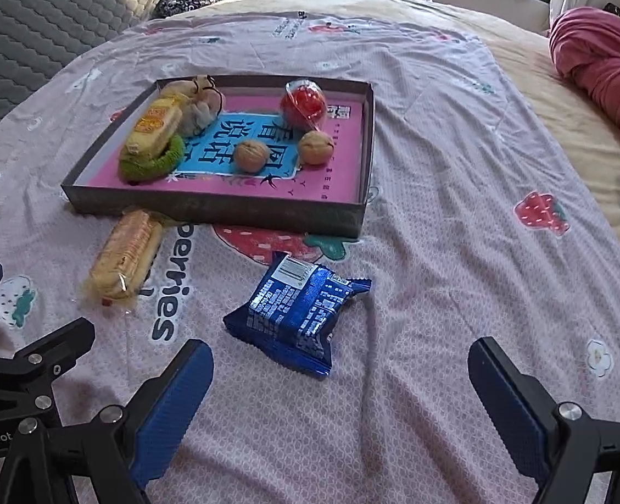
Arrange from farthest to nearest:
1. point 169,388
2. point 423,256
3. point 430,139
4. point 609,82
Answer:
point 609,82 > point 430,139 > point 423,256 > point 169,388

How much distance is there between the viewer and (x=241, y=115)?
1.248ft

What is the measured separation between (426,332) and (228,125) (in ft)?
1.02

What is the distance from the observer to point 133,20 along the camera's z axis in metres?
0.83

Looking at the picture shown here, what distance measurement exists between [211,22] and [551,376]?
0.93m

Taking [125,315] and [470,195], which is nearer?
[125,315]

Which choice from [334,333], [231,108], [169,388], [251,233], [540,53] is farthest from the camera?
[540,53]

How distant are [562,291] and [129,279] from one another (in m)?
0.33

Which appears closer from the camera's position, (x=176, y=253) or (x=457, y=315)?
(x=457, y=315)

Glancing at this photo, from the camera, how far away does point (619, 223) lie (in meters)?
0.28

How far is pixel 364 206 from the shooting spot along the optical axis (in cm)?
24.5

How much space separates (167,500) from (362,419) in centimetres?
11.9

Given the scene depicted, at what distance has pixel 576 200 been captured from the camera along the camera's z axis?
11.58 inches

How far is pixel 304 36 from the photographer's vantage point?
57.3 centimetres

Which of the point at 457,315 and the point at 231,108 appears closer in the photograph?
the point at 457,315

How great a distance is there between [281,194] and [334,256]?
8.0cm

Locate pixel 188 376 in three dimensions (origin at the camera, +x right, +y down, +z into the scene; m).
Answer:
(-0.039, 0.039, 0.097)

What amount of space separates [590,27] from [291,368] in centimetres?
90.8

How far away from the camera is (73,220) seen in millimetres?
281

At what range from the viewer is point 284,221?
0.26 metres

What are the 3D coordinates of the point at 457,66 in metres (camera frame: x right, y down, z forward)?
(0.257, -0.336, 0.498)

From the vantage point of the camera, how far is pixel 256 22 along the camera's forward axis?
0.65 m

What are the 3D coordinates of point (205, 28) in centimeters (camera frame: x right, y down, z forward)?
(-25.9, -51.6, 63.6)
